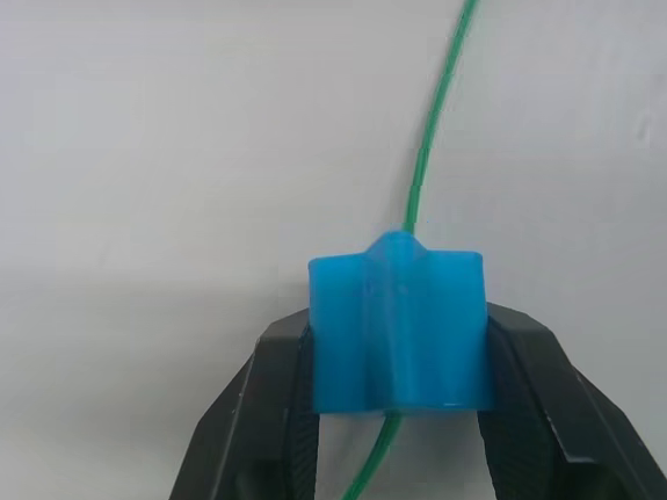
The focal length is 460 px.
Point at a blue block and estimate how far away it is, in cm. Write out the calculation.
Pixel: (397, 310)
Endpoints: (397, 231), (402, 411)
Apparent span = √((402 − 397)² + (411 − 231)²) = 180 px
Physical span ≈ 3.0 cm
Depth = focal length × physical span ÷ apparent span = 460 × 3.0 ÷ 180 = 7.7 cm
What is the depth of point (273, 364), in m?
0.071
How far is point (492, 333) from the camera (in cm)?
7.9
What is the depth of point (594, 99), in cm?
11.7
